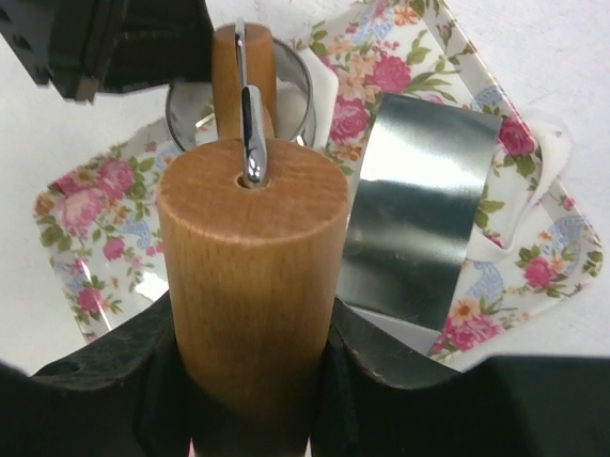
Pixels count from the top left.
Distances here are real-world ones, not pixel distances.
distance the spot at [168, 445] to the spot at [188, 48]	164mm
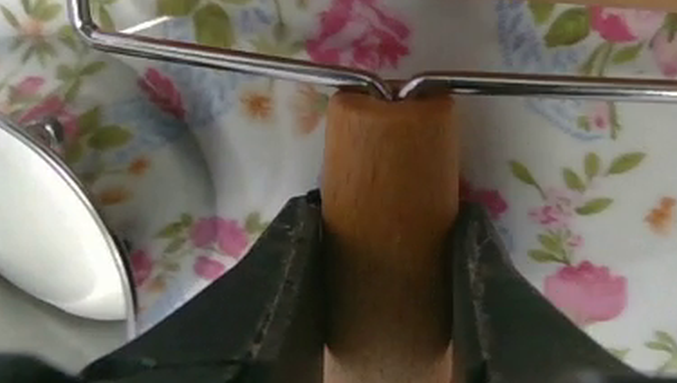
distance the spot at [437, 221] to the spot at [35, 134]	71mm
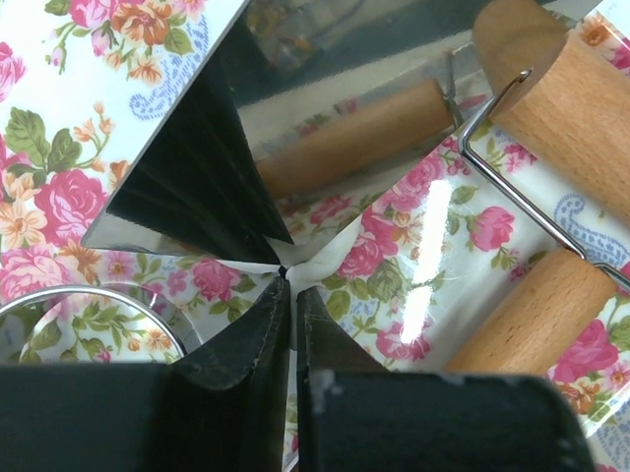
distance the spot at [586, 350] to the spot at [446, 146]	92mm
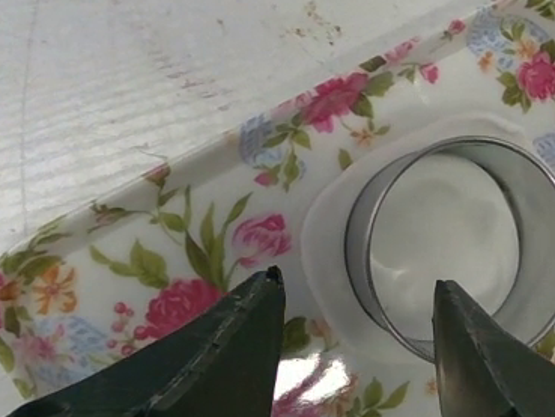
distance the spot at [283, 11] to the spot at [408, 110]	53mm
